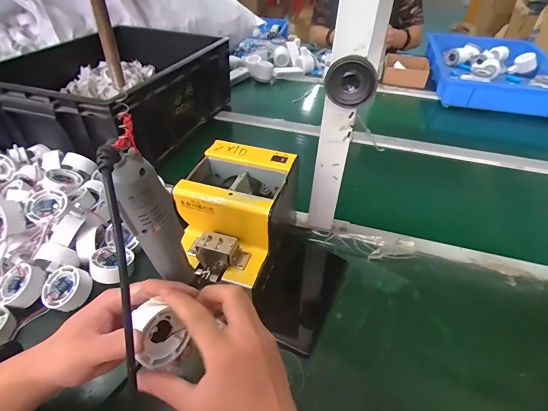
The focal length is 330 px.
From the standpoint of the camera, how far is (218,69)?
826 mm

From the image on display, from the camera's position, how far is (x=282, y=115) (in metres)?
1.186

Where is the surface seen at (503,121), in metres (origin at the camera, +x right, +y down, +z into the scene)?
(0.681, -0.251, 0.965)

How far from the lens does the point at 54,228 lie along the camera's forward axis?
0.453 metres

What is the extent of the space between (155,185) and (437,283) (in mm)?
398

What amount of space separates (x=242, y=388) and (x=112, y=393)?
0.184 metres

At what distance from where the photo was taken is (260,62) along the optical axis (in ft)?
3.401

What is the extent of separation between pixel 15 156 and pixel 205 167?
0.432 m

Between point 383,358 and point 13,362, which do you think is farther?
point 383,358

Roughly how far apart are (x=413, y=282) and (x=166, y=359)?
0.340m

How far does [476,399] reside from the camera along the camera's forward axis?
0.363 m

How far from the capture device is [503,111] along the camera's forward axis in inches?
36.14

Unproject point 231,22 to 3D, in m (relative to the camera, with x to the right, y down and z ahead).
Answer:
(-0.143, -0.610, 1.083)

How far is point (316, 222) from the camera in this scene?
52.3 centimetres

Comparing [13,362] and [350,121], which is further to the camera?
[350,121]

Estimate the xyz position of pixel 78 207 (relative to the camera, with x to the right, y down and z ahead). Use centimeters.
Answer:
(-27.4, 0.3, 45.6)

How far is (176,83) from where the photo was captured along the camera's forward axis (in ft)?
2.237

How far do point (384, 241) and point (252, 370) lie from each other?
1.048ft

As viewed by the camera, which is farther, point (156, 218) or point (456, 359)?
point (456, 359)

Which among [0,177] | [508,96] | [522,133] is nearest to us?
[0,177]

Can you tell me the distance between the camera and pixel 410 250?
48.3cm

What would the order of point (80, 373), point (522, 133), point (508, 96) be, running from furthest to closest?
point (522, 133), point (508, 96), point (80, 373)

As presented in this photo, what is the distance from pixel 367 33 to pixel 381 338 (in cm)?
35.2
